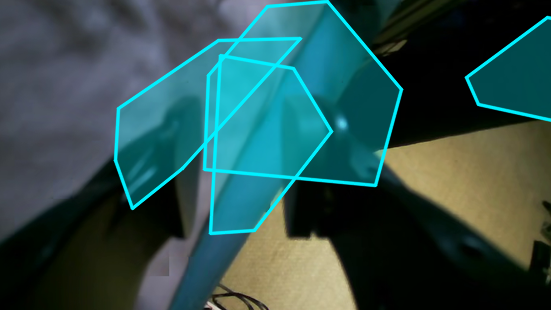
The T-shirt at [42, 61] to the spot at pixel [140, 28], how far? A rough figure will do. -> Straight line: 5 centimetres.
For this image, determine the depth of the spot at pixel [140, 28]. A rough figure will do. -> About 18 centimetres.
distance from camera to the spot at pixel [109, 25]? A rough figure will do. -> Somewhere near 17 centimetres.
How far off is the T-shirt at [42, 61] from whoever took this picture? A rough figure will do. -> Roughly 16 centimetres from the viewpoint.
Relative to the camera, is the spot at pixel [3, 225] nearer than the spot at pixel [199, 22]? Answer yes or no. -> Yes.
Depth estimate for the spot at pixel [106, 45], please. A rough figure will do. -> About 17 centimetres.
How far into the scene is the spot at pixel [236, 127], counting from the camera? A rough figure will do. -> 20 centimetres or so.
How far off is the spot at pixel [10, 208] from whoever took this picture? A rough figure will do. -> Roughly 15 centimetres from the viewpoint.
